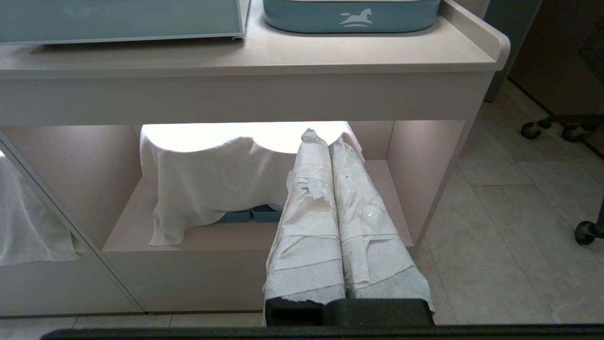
Pixel [556, 82] and pixel [235, 51]: which is further from the camera?
Options: pixel [235, 51] | pixel [556, 82]
pixel [556, 82]

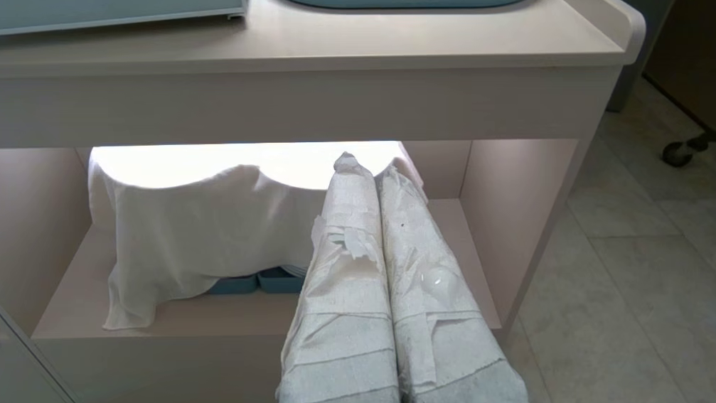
Pixel [613, 187] and pixel [331, 79]: which is further from the camera?
Options: pixel [613, 187] | pixel [331, 79]
pixel [613, 187]

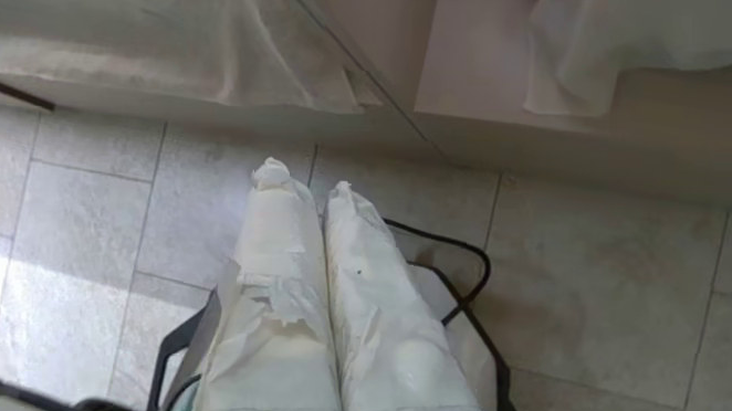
Pixel [565, 249] and pixel [442, 95]: which is further from the camera?
Options: pixel [442, 95] | pixel [565, 249]
pixel [565, 249]

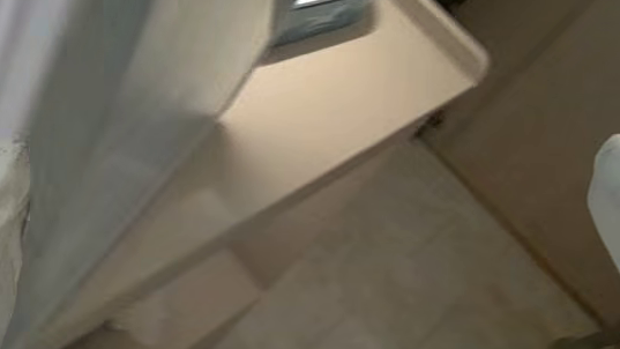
Pixel [251, 180] and pixel [361, 0]: which is further from the camera?
Options: pixel [251, 180] | pixel [361, 0]
pixel [361, 0]

